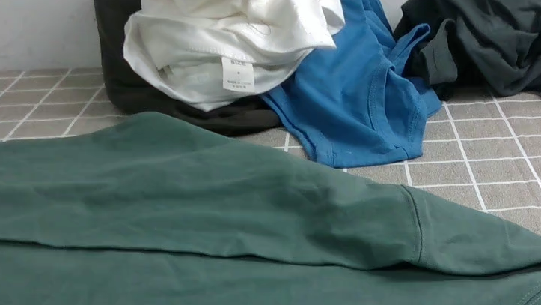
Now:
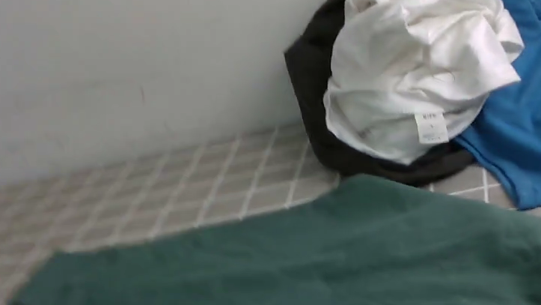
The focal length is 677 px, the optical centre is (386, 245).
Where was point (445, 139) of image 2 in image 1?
[251, 90]
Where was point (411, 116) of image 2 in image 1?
[218, 58]
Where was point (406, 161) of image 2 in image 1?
[206, 107]
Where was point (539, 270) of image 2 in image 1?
[324, 211]
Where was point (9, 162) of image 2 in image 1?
out of view
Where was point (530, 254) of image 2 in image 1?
[318, 195]
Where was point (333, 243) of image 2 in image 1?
[107, 170]
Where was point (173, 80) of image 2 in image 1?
out of view
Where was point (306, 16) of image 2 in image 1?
out of view
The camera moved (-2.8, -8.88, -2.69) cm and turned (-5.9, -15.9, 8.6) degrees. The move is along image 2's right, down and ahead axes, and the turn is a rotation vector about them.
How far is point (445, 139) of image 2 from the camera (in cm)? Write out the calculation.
In image 1: (251, 90)
Lens distortion: small
Without the rotation = (251, 90) rotated by (5.9, 15.9, -8.6) degrees = (412, 27)
Shift in y = 27 - 139 = -112 px
Pixels from centre = 27 - 245 = -218 px
Depth = (focal length × move down - pixels from centre × move ahead) / shift = (677 × (-8.88) - (-218) × (-2.69)) / (-112) = (-6011.76 - 586.42) / (-112) = -6598.18 / (-112) = 58.9 cm
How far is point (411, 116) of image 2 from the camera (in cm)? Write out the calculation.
In image 1: (218, 58)
Lens distortion: small
Without the rotation = (218, 58) rotated by (5.9, 15.9, -8.6) degrees = (375, 2)
Shift in y = 2 - 116 = -114 px
Pixels from centre = 2 - 245 = -243 px
Depth = (focal length × move down - pixels from centre × move ahead) / shift = (677 × (-8.88) - (-243) × (-2.69)) / (-114) = (-6011.76 - 653.67) / (-114) = -6665.43 / (-114) = 58.5 cm
